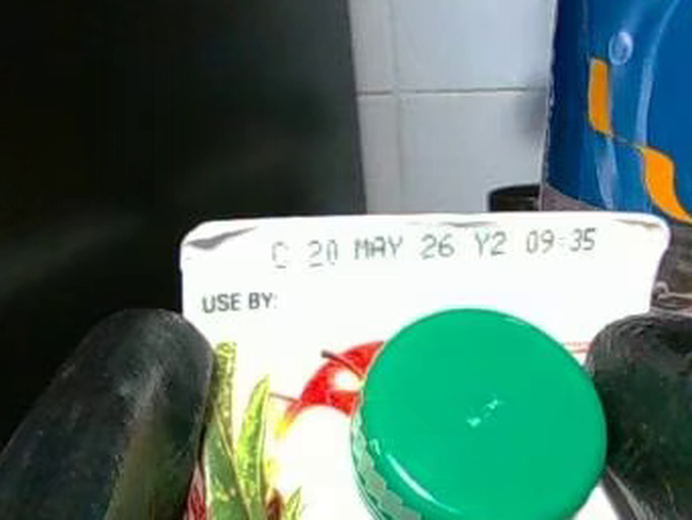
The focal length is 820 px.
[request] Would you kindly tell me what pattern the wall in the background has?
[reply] The wall has a grid of pale tiles separated by thin grout lines.
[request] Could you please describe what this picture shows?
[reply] A white carton with a green screw cap, a printed date and fruit artwork sits between two dark gripper fingers, with white tiles, a dark panel and a blue and orange item behind it.
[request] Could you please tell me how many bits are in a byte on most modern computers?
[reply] Eight bits
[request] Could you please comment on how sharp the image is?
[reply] Somewhat soft and grainy
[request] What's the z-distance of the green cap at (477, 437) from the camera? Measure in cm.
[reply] Estimated at 8.8 centimetres.
